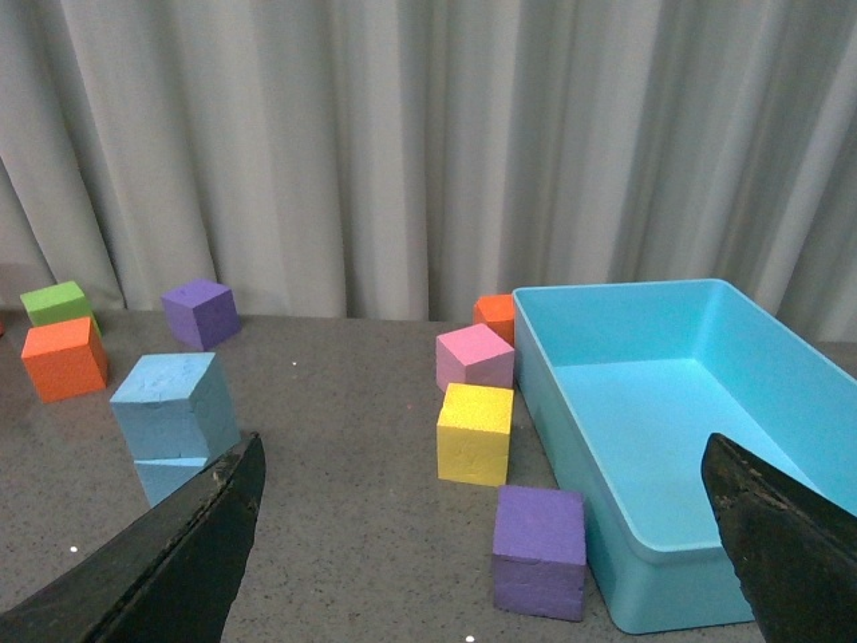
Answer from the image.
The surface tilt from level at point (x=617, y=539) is 85°.
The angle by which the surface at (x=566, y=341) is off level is 88°.
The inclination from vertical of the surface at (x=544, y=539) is 87°.
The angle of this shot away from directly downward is 60°.
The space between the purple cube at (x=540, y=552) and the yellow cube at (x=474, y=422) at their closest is 2 inches.
